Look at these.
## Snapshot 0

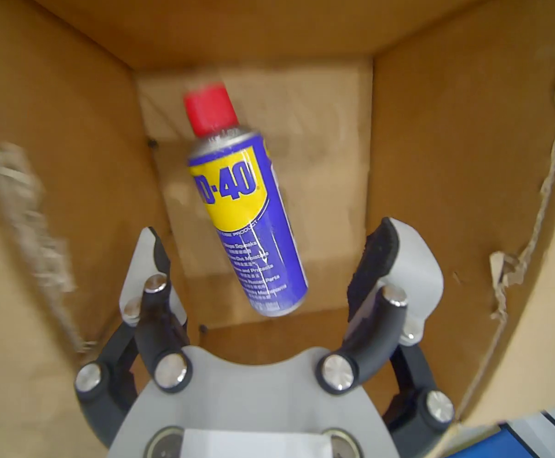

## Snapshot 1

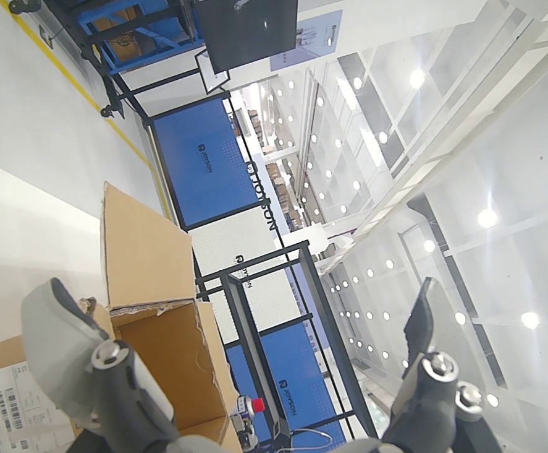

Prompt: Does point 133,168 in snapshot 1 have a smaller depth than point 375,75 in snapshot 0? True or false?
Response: False

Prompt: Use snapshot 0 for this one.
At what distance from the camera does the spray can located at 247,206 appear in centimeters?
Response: 13.5

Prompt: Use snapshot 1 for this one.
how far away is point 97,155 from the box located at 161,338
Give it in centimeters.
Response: 218.8

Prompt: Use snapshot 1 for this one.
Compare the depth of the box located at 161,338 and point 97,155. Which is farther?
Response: point 97,155

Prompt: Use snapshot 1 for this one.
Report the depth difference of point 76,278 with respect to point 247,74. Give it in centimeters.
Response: -327.4

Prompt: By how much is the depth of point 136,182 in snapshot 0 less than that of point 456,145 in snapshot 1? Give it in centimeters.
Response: 445.7

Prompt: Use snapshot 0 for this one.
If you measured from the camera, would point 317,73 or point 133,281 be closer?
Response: point 133,281

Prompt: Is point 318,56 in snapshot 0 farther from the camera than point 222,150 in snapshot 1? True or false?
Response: False

